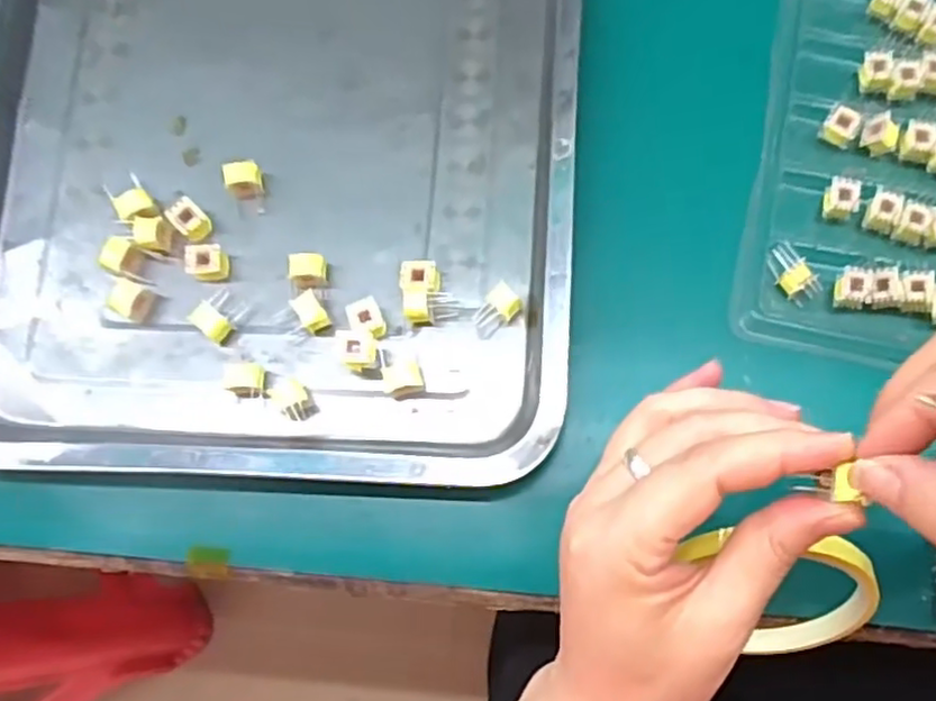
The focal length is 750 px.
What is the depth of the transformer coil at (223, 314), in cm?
34.9
